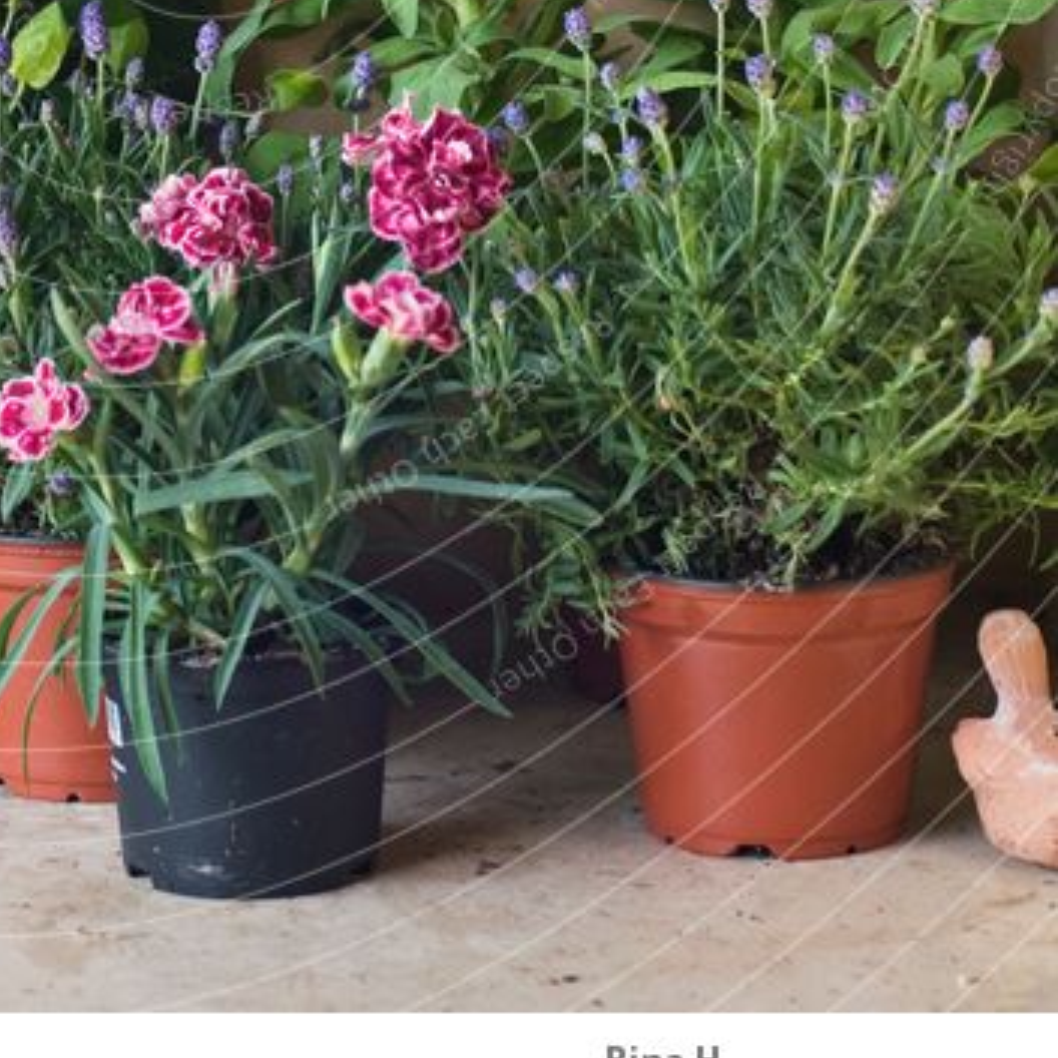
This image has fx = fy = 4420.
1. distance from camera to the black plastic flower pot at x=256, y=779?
164.6 cm
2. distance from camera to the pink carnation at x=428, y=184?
162.4 cm
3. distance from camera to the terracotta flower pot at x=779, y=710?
167.4 cm
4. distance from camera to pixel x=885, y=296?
167.1 cm
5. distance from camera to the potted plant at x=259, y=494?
162.3 cm
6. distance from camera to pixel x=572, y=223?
173.1 cm
